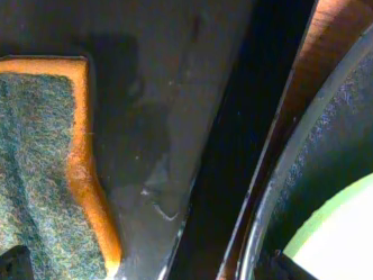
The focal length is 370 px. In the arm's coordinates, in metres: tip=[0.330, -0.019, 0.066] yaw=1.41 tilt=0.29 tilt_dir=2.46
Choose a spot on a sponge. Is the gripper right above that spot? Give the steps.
Sponge: pixel (26, 178)
Where the gripper would land: (119, 181)
Offset right in the picture ≈ -0.035 m
Offset up in the picture ≈ 0.011 m
Picture right, in the arm's axes = (cos(yaw), sin(yaw)) = (cos(1.41), sin(1.41)) = (0.160, 0.987)
Picture up, in the arm's axes = (-sin(yaw), cos(yaw)) = (-0.987, 0.160)
Move = offset right × picture right + offset up × picture up = -0.035 × (0.160, 0.987) + 0.011 × (-0.987, 0.160) = (-0.016, -0.033) m
Goal = tip + move = (0.330, -0.019) + (-0.016, -0.033) = (0.314, -0.052) m
Length of the move = √((-0.016)² + (-0.033)²) = 0.037 m
Lined up (within 0.02 m)? 0.037 ≥ 0.02, so no
